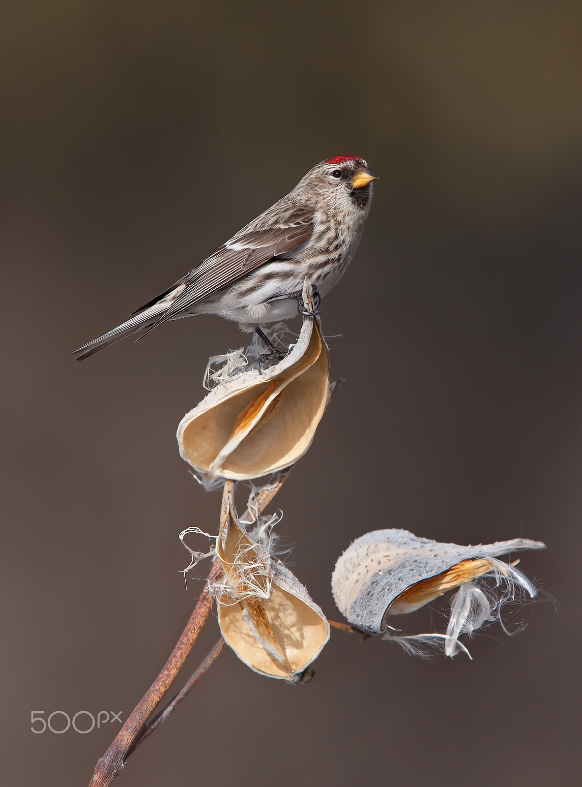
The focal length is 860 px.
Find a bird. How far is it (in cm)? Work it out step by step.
Pixel: (268, 257)
Edge pixels: (77, 359), (374, 179)
Size in the image = sqrt((374 - 77)**2 + (359 - 179)**2) = 347 px
Physical size ~ 14.4 cm
Depth = focal length * physical size / size in the image = 860 * 14.4 / 347 = 35.7 cm
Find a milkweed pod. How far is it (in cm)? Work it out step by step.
Pixel: (411, 573)
Edge pixels: (333, 587), (543, 546)
Size in the image = sqrt((543 - 333)**2 + (587 - 546)**2) = 214 px
Physical size ~ 6.9 cm
Depth = focal length * physical size / size in the image = 860 * 6.9 / 214 = 27.7 cm
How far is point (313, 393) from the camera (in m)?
0.274
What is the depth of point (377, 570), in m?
0.283
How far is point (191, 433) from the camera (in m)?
0.266
